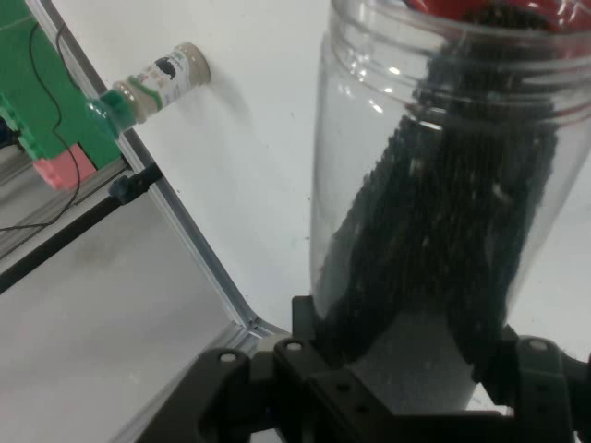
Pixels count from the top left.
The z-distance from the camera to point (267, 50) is 408 mm.
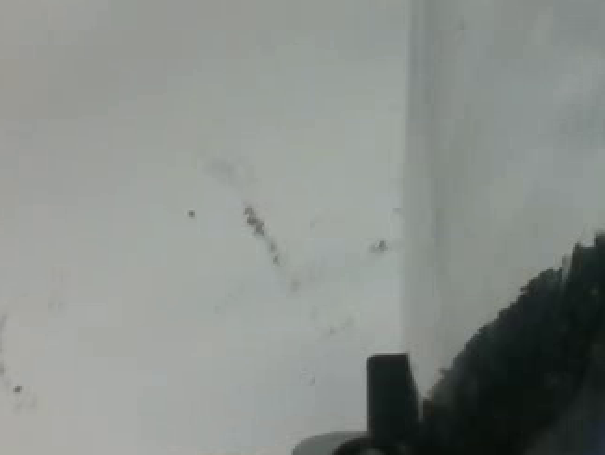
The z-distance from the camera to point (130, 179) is 514 mm.
